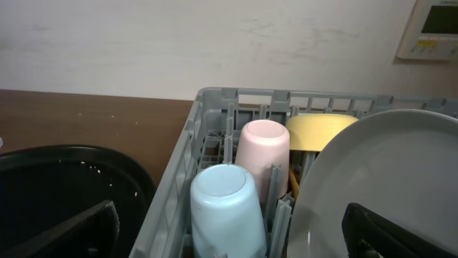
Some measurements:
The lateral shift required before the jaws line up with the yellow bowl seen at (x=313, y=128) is 11 centimetres right.
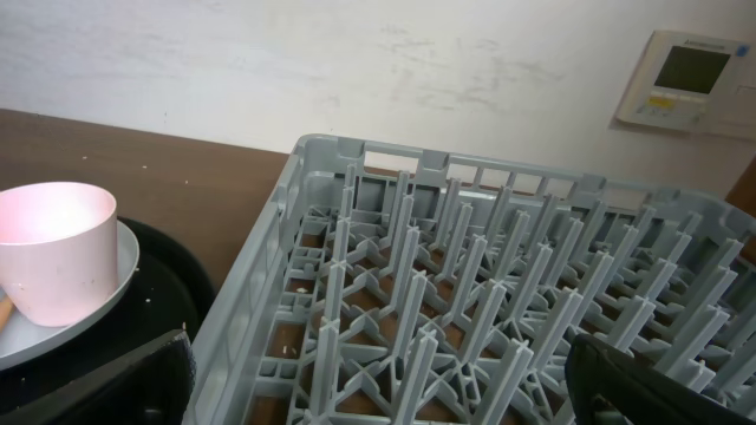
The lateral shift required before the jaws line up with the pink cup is 20 centimetres left.
